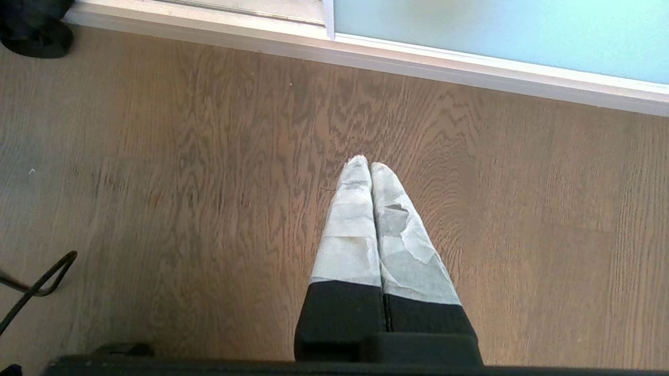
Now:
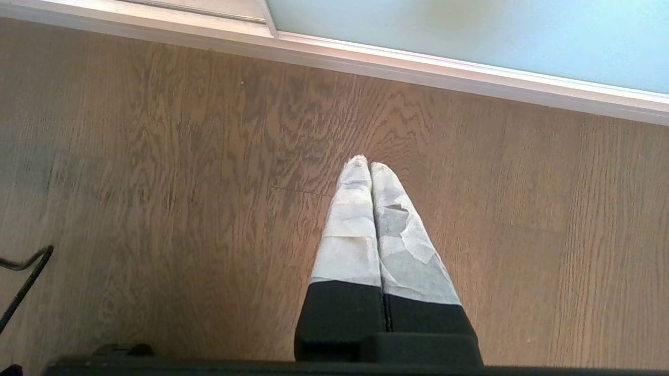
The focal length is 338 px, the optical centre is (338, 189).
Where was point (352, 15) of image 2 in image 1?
[418, 17]
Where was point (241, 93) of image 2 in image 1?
[289, 95]
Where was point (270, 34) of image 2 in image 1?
[326, 36]
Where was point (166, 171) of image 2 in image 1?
[216, 174]
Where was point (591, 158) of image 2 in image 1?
[641, 157]
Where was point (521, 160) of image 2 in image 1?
[570, 160]
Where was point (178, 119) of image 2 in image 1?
[226, 122]
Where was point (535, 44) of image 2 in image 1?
[603, 44]
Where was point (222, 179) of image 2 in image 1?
[272, 182]
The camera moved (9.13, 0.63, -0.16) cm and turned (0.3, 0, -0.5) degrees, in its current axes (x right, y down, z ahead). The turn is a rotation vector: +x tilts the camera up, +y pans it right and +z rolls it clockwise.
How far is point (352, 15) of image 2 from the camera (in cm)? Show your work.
Same point in image 1: (418, 17)
Lens distortion: small
Corrected for the turn = (418, 17) rotated by (-0.3, 0, 0.5) degrees = (419, 20)
Disparity in x = 419 - 352 = 67 px
Pixels from centre = 419 - 338 = 81 px
Depth = (focal length × move right - pixels from centre × move ahead) / disparity = (338 × 9.13 - 81 × (-0.16)) / 67 = (3085.94 - (-12.96)) / 67 = 3098.9 / 67 = 46.3 cm
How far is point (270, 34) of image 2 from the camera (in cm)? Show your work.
Same point in image 1: (326, 36)
Lens distortion: small
Corrected for the turn = (326, 36) rotated by (-0.3, 0, 0.5) degrees = (327, 38)
Disparity in x = 327 - 270 = 57 px
Pixels from centre = 327 - 338 = -11 px
Depth = (focal length × move right - pixels from centre × move ahead) / disparity = (338 × 9.13 - (-11) × (-0.16)) / 57 = (3085.94 - 1.76) / 57 = 3084.18 / 57 = 54.1 cm
